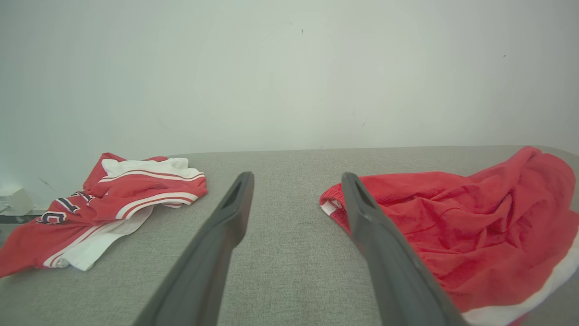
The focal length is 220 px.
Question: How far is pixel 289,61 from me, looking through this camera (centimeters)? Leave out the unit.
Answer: 57

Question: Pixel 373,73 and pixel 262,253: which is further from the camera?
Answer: pixel 373,73

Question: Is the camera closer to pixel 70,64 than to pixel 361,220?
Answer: No.

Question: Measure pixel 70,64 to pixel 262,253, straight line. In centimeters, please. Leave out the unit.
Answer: 72

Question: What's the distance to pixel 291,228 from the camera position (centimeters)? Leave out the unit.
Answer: 26

